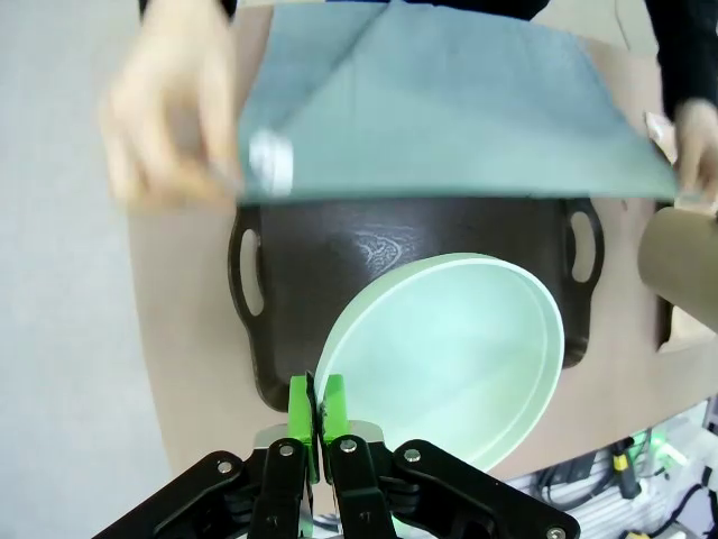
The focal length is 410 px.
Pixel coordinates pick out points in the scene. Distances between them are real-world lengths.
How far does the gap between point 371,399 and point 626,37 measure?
2124mm

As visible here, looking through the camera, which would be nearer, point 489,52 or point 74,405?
point 489,52

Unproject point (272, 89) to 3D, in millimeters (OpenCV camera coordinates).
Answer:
(-81, -195, 387)

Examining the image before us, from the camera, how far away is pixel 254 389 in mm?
419

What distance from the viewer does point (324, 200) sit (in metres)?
0.405

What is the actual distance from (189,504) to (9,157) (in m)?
1.389

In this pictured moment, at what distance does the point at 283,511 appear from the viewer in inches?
3.20

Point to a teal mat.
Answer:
[449,107]

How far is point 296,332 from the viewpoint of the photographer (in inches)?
16.33

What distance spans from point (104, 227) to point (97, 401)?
1.723ft

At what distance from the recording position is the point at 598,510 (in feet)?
2.284

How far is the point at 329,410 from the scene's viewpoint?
0.406 ft

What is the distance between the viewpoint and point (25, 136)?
92.0cm

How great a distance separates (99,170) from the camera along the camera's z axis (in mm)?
990

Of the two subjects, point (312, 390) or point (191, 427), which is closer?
point (312, 390)

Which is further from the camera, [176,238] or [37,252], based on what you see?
[37,252]

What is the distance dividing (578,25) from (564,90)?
56.90 inches

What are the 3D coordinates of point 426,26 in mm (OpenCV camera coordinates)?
(88, -288, 401)
